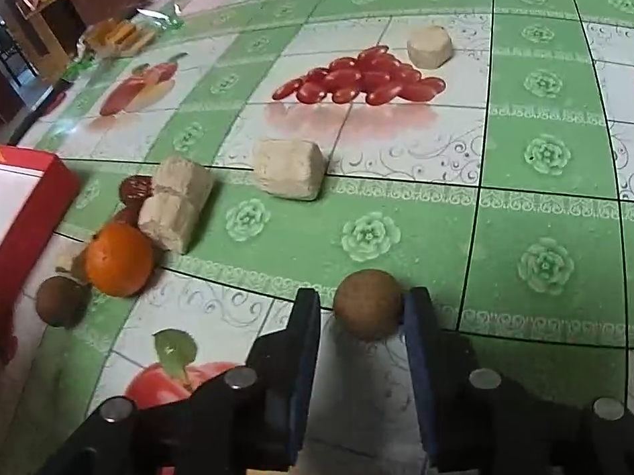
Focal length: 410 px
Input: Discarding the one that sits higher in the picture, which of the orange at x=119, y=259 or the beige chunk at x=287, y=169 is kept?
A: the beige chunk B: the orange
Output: B
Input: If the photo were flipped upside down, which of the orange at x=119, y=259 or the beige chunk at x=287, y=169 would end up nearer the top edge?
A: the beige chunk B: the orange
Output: B
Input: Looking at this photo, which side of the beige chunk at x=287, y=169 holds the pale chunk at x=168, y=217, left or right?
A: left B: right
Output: A
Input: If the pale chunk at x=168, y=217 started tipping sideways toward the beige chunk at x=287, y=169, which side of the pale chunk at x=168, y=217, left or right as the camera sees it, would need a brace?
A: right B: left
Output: A
